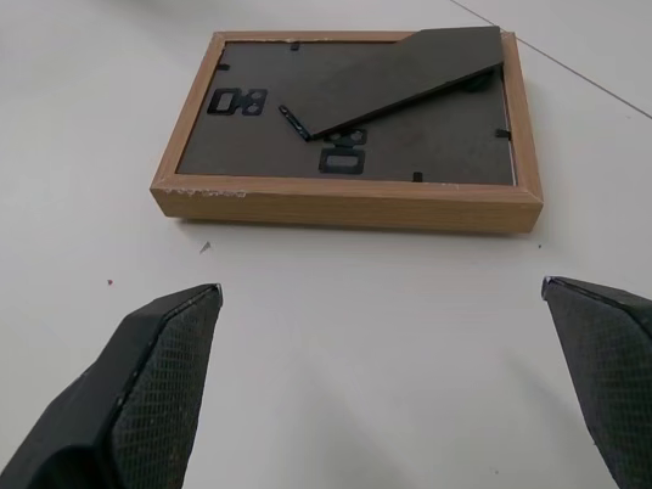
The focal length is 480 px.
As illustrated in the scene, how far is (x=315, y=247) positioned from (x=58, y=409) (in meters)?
0.160

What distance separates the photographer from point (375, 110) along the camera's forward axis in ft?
0.744

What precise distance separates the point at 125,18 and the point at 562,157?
30.2 cm

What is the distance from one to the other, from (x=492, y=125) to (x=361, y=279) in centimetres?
9.4

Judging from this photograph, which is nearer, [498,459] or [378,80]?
[498,459]

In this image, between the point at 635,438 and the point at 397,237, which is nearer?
the point at 635,438

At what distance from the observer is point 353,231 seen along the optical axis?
0.221 m

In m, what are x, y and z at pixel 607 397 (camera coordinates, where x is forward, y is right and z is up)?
(0.078, 0.047, -0.026)

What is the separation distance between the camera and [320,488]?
15.0 centimetres

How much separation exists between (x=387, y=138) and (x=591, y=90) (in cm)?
12.9

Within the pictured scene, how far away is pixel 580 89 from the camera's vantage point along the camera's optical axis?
26.1 cm

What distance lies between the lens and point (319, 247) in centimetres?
21.8

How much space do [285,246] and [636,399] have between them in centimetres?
16.5

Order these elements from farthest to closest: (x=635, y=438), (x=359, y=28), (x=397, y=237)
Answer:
(x=359, y=28) → (x=397, y=237) → (x=635, y=438)

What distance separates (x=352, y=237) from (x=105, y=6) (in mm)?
277

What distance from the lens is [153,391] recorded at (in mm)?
68

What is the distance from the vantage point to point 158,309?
82 millimetres

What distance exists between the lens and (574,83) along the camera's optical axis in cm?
26.4

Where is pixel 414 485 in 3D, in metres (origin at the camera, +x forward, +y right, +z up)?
(0.149, 0.028, -0.076)

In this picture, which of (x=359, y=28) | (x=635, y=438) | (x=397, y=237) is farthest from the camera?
(x=359, y=28)

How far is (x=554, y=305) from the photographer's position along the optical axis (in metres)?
0.100

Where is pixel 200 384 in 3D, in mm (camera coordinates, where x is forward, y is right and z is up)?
(89, -23, -26)
